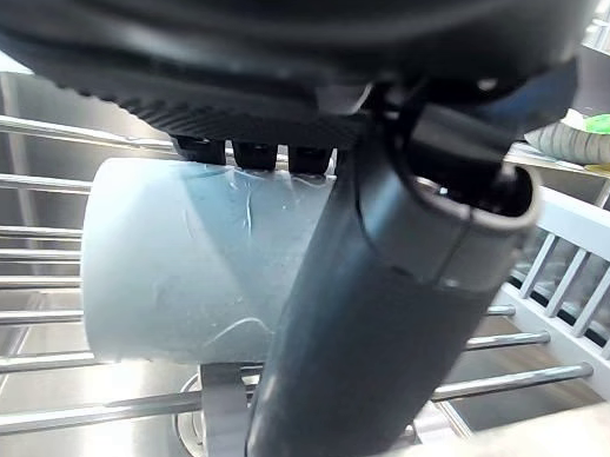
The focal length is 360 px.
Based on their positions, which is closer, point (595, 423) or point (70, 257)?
point (595, 423)

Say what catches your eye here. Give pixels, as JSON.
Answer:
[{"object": "pale blue-white cylindrical cup", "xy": [177, 279]}]

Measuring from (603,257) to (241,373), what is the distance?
216 millimetres

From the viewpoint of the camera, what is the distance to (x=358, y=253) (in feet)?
0.197

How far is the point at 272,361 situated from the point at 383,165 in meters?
0.054

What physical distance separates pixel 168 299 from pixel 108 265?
18 mm

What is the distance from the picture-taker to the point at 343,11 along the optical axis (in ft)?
0.146

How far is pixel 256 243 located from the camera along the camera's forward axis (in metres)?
0.103

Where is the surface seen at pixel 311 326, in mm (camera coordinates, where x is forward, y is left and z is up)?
(71, -1, -19)

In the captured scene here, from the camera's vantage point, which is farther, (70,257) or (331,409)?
(70,257)

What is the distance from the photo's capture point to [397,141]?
2.37 inches

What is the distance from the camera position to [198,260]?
0.103 meters

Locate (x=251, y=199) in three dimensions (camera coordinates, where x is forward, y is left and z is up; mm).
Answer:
(109, 16, 9)

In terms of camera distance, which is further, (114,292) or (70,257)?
(70,257)

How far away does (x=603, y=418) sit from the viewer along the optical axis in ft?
0.275

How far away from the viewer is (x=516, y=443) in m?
0.073

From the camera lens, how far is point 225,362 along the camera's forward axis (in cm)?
11.2

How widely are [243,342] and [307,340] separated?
3.7cm
